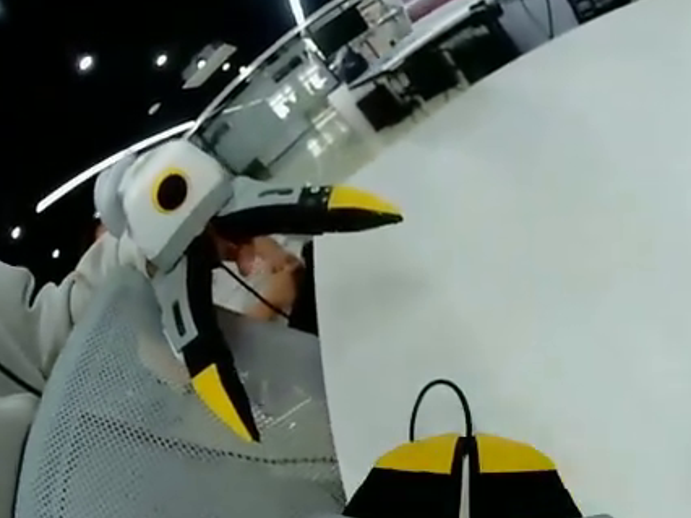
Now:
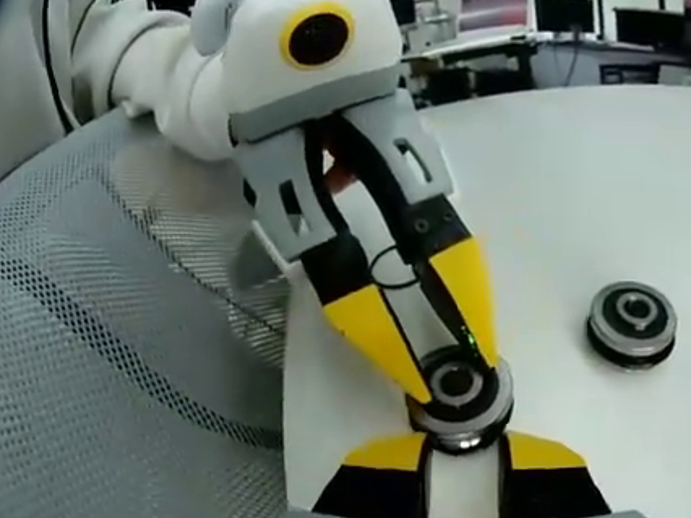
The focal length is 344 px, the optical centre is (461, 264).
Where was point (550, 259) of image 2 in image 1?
[664, 376]
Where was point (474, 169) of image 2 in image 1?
[502, 217]
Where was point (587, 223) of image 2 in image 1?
out of view
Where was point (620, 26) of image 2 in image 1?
out of view
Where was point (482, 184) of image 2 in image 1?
[522, 243]
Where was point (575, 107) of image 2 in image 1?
[579, 63]
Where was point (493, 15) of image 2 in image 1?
out of view
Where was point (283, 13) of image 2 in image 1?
moved
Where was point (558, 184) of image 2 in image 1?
[625, 209]
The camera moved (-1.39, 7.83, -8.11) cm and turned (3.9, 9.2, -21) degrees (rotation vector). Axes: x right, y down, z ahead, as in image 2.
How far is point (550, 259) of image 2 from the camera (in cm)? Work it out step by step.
Same point in image 1: (664, 376)
Lens distortion: too large to triangulate
Estimated depth ≈ 20.1 cm
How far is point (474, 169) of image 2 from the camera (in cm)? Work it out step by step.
Same point in image 1: (502, 217)
Lens distortion: small
Without the rotation = (502, 217) rotated by (-3.9, -9.2, 21) degrees = (457, 248)
Parallax in y = 248 − 169 = 79 px
Pixels from centre = 248 − 264 = -16 px
Depth = (focal length × move down − pixels from centre × move ahead) / parallax = (344 × 7.83 − (-16) × (-8.11)) / 79 = (2693.52 − 129.76) / 79 = 2563.76 / 79 = 32.5 cm
